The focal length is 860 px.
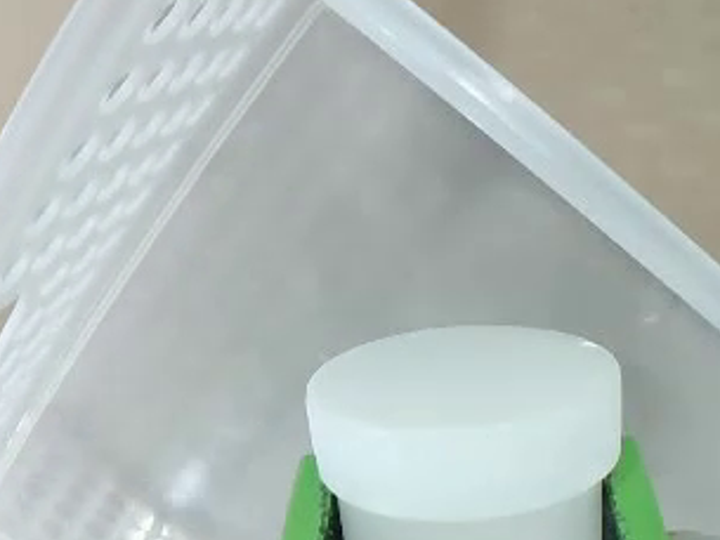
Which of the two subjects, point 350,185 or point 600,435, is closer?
point 600,435

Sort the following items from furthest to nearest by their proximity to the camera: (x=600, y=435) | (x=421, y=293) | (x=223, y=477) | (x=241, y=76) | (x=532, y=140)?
(x=223, y=477)
(x=421, y=293)
(x=241, y=76)
(x=600, y=435)
(x=532, y=140)

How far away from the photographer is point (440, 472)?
0.392ft

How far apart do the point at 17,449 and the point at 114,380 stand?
4.0cm

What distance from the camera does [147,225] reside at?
18.4cm

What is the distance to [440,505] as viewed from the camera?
12.0cm

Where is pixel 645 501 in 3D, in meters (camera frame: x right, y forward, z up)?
(0.044, 0.124, -0.036)

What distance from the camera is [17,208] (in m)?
0.112

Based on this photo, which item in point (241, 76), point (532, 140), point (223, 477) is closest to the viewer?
point (532, 140)

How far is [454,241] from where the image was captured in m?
0.182

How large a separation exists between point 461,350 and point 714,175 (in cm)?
7.2

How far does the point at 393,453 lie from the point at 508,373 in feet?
0.079

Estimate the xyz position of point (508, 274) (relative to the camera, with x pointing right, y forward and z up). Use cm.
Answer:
(3.2, 18.4, -0.1)

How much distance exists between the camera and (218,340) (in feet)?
0.644

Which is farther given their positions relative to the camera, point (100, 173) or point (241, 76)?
point (241, 76)

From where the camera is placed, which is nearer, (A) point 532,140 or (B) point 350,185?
(A) point 532,140

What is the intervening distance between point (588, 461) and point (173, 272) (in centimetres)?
10.5

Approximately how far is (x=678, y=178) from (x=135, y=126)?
0.110 metres

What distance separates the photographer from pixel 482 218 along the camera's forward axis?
7.06 inches

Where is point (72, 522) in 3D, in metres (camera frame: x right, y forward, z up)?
(-0.082, 0.224, -0.070)

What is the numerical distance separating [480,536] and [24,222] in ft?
0.265

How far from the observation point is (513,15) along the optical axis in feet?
0.533

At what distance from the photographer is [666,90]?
0.540 ft
